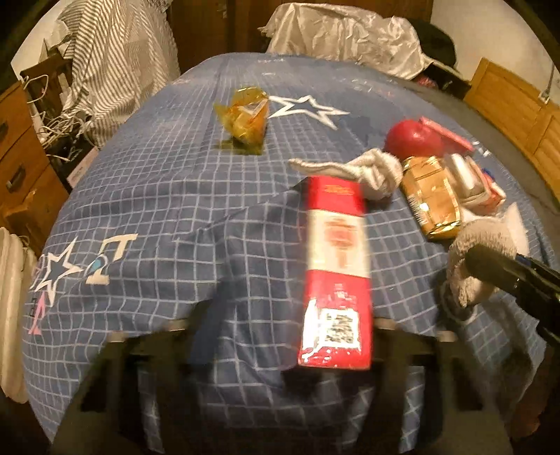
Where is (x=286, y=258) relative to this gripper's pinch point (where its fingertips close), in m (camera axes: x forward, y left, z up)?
(0.001, -0.003, 0.019)

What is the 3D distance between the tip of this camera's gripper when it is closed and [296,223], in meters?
0.045

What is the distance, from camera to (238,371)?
0.293 feet

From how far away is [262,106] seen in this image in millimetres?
202

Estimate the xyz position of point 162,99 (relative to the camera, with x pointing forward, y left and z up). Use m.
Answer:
(0.312, 0.234, 0.261)

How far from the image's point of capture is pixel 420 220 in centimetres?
15.2

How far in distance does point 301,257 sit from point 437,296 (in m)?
0.103

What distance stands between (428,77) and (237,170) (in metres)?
1.642

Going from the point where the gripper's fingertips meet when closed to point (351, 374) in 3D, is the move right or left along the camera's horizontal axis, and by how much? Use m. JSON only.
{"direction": "right", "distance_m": 0.037}

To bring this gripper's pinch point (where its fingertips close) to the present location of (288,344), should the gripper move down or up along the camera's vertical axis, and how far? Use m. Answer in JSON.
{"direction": "down", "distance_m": 0.022}

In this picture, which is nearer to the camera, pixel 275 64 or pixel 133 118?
pixel 133 118

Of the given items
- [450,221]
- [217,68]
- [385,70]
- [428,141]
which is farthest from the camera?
[385,70]

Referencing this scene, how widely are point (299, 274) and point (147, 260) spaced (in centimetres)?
9.6

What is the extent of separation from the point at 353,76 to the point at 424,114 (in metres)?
0.298

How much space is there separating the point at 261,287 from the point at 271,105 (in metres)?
0.290

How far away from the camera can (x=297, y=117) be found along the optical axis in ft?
0.885

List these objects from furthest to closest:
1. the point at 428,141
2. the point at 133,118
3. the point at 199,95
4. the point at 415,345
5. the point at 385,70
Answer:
the point at 385,70 > the point at 199,95 > the point at 133,118 > the point at 428,141 > the point at 415,345

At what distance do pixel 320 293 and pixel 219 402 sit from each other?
7.5cm

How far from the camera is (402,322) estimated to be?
109 mm

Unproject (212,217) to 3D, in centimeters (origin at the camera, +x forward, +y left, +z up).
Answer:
(14.8, 4.9, 1.1)

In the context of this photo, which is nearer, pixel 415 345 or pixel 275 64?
pixel 415 345

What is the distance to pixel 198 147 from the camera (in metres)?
0.204

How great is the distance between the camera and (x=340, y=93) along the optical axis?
1.279 feet

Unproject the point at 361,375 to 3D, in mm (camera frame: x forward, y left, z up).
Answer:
(92, -43, -77)

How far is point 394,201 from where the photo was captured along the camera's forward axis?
0.566 feet

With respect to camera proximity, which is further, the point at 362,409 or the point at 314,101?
the point at 314,101

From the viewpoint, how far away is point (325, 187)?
0.432ft
